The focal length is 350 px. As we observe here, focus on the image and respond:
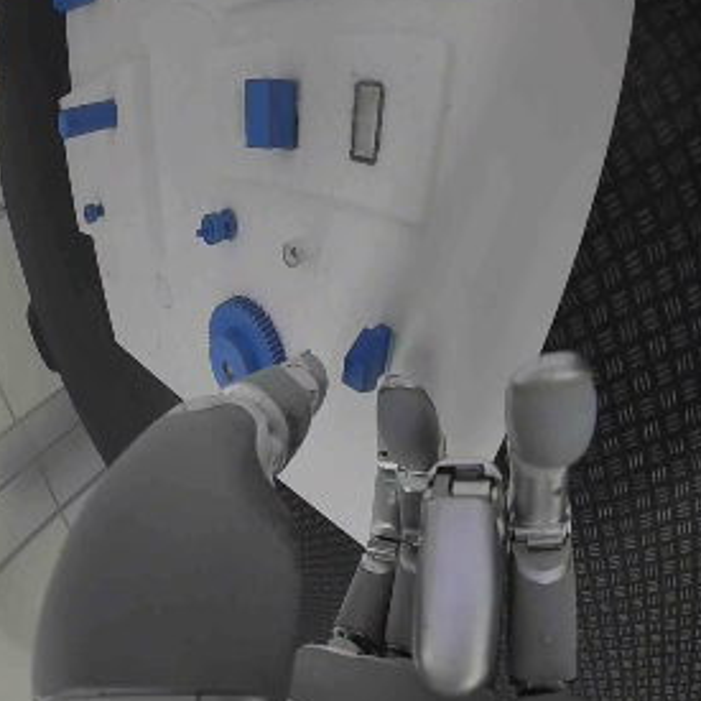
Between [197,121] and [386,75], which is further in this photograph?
[197,121]

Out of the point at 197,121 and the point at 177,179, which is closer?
the point at 197,121

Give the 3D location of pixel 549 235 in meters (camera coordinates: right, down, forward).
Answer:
(0.063, -0.032, 0.101)

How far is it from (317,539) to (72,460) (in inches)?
90.53

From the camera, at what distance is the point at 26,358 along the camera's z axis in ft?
4.326

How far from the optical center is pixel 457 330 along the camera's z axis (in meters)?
0.128

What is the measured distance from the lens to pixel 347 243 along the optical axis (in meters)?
0.143

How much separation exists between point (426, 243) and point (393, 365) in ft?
0.148

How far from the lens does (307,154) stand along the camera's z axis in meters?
0.131

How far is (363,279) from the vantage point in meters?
0.144

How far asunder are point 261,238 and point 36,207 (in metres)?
0.517

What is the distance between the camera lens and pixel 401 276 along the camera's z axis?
0.441 feet

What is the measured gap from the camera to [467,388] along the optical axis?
0.435ft

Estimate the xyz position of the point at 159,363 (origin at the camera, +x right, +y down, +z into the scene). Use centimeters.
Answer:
(-17.2, 0.3, 28.1)

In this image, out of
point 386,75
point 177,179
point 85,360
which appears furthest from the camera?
point 85,360

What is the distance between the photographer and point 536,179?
9.8 cm

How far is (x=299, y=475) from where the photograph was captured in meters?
0.213

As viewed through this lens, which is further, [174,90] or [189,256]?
[189,256]

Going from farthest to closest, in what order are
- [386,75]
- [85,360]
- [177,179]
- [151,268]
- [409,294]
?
[85,360] > [151,268] > [177,179] > [409,294] > [386,75]

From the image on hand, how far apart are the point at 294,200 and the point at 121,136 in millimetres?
141

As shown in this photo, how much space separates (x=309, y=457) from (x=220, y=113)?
0.520 ft

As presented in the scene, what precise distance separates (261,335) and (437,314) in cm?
9.1

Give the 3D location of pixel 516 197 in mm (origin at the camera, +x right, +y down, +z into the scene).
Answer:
(53, -41, 103)
